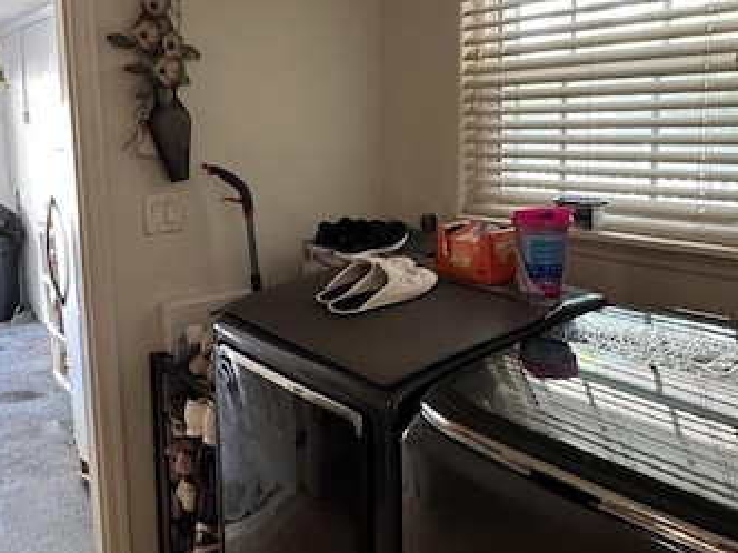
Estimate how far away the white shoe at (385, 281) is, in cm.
180.4
